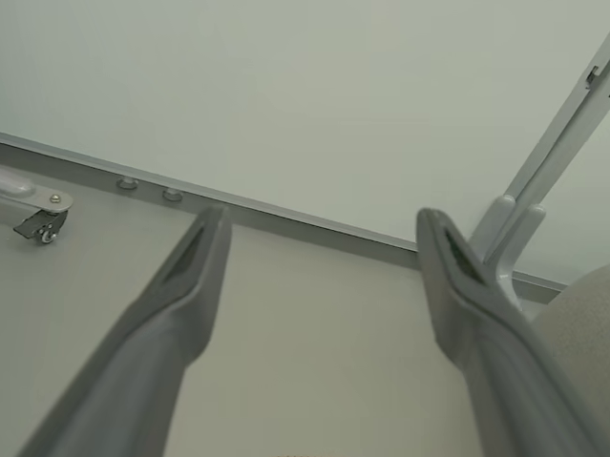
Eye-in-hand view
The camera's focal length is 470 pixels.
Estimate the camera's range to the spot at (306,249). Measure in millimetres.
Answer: 941mm
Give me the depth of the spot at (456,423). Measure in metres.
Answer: 0.735m
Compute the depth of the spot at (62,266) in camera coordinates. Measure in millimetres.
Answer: 721mm
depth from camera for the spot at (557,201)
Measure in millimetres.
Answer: 884mm
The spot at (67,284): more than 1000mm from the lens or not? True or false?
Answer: false
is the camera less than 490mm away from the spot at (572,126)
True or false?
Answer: false
